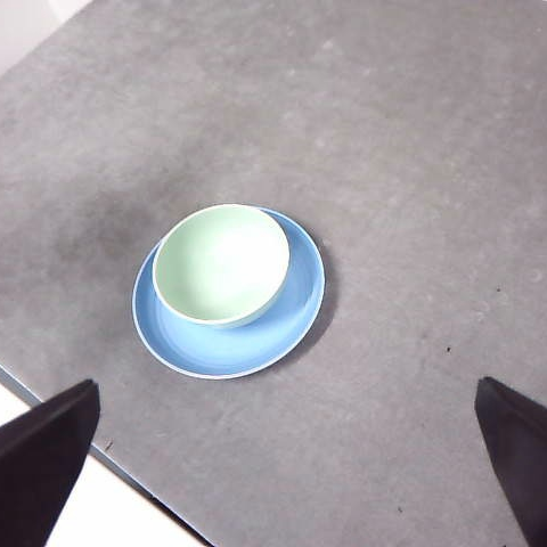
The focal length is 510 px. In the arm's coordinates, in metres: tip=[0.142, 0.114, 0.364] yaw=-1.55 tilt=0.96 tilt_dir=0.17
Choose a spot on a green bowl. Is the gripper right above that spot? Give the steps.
Green bowl: at (221, 262)
Spot straight below the gripper: (370, 546)
Gap right in the picture ≈ -0.135 m
Gap up in the picture ≈ 0.262 m
Picture right, in the arm's axes = (cos(yaw), sin(yaw)) = (cos(-1.55), sin(-1.55)) = (0.021, -1.000)
Picture up, in the arm's axes = (-sin(yaw), cos(yaw)) = (1.000, 0.021)
Move = gap right × picture right + gap up × picture up = -0.135 × (0.021, -1.000) + 0.262 × (1.000, 0.021) = (0.259, 0.141) m
Target = tip + move = (0.142, 0.114) + (0.259, 0.141) = (0.401, 0.255) m
Distance to move = √(0.259² + 0.141²) = 0.295 m
Lined up (within 0.02 m)? 0.295 ≥ 0.02, so no
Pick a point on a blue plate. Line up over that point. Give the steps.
Blue plate: at (198, 350)
Spot straight below the gripper: (370, 546)
Gap right in the picture ≈ -0.155 m
Gap up in the picture ≈ 0.169 m
Picture right, in the arm's axes = (cos(yaw), sin(yaw)) = (cos(-1.55), sin(-1.55)) = (0.021, -1.000)
Picture up, in the arm's axes = (-sin(yaw), cos(yaw)) = (1.000, 0.021)
Move = gap right × picture right + gap up × picture up = -0.155 × (0.021, -1.000) + 0.169 × (1.000, 0.021) = (0.166, 0.159) m
Target = tip + move = (0.142, 0.114) + (0.166, 0.159) = (0.308, 0.273) m
Distance to move = √(0.166² + 0.159²) = 0.230 m
Lined up already (within 0.02 m)? 0.230 ≥ 0.02, so no
